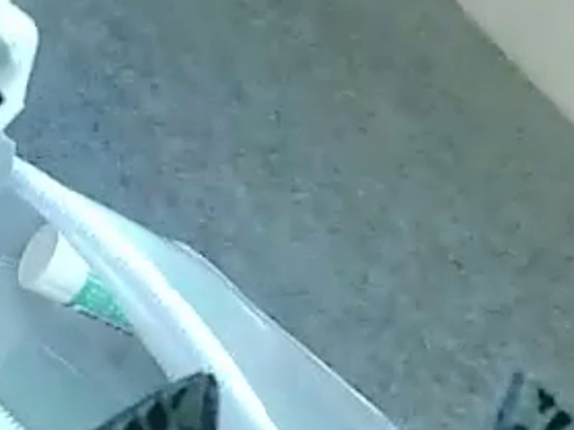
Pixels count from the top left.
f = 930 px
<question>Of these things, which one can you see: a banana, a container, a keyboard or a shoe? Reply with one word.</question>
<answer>Container</answer>
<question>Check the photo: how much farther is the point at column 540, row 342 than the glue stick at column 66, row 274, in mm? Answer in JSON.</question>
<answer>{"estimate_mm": 185}</answer>
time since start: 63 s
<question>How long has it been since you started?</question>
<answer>63 seconds</answer>
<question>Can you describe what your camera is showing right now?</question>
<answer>I'm looking down at a speckled grey surface, with a pale area in the top right corner. On the left is a translucent whitish container with a small white and green cylindrical item in it. Parts of my dark-patterned gripper show along the bottom edge.</answer>
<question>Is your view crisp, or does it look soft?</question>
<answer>It looks soft and a bit blurry, with a cool bluish tint on the left.</answer>
